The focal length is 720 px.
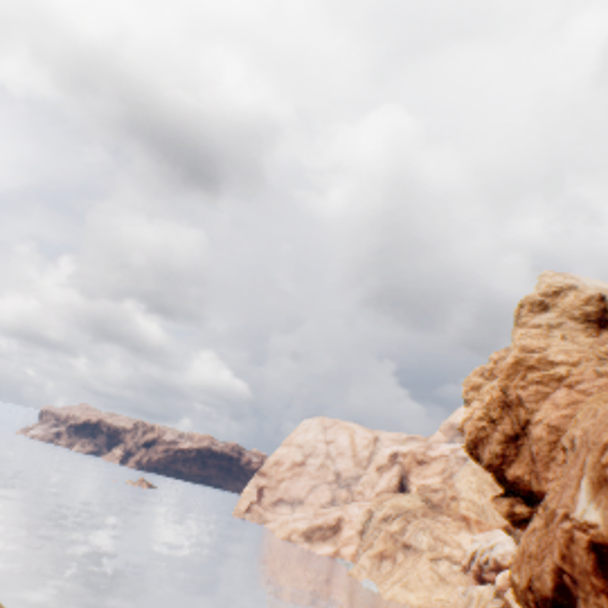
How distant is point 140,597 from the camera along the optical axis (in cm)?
7476

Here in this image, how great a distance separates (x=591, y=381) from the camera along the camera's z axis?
2466 inches

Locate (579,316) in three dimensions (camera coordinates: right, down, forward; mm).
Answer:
(25284, 1605, 75321)

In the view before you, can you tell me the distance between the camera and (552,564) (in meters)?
26.5

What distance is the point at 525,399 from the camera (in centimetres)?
6454

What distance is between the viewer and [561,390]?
6333cm

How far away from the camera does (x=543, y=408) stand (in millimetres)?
63139

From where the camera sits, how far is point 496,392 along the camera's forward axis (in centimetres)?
6765

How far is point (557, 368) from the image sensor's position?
64636 millimetres

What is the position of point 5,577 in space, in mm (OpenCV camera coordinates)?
(-30839, 28300, 68258)

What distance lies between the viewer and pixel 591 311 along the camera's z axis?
75.0m
